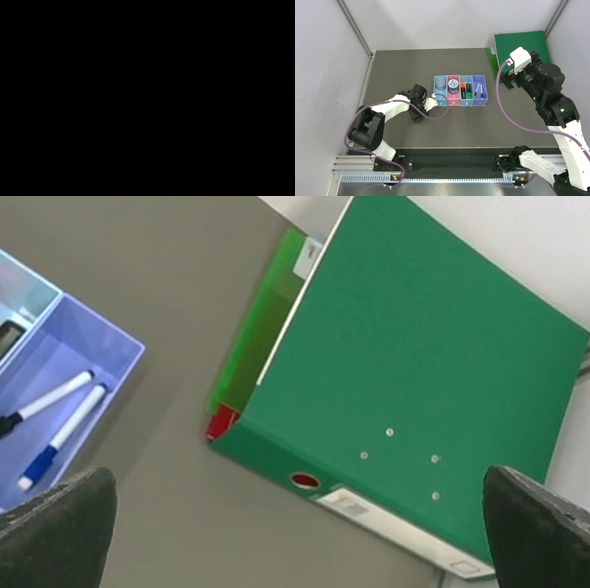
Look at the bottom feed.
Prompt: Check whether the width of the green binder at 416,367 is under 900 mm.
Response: Yep

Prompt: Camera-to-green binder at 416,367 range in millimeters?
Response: 583 mm

